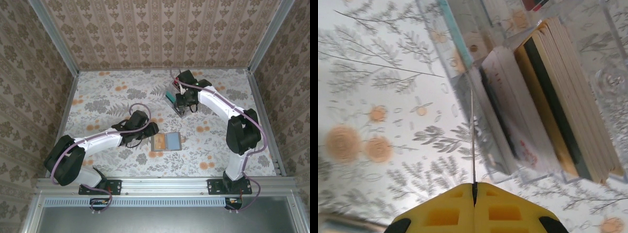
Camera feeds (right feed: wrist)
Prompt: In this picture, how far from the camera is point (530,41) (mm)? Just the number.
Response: 111

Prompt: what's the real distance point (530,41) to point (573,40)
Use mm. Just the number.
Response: 111

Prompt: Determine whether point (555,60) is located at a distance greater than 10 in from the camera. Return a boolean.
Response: false

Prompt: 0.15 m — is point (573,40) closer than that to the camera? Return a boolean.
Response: false

